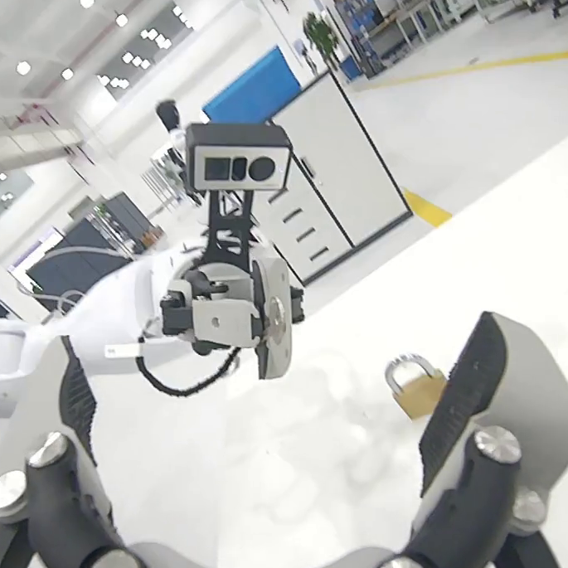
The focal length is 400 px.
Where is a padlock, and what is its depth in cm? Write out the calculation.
Position in the image: (418, 397)
Endpoints: (395, 399), (434, 368)
Apparent size = √((434 − 395)² + (399 − 368)²) = 50 px
True size ≈ 4.0 cm
Distance from the camera = focal length × true size ÷ apparent size = 400 × 4.0 ÷ 50 = 32.0 cm
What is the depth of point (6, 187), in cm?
590.4
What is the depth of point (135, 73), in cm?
600.7
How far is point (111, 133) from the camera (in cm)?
603.3
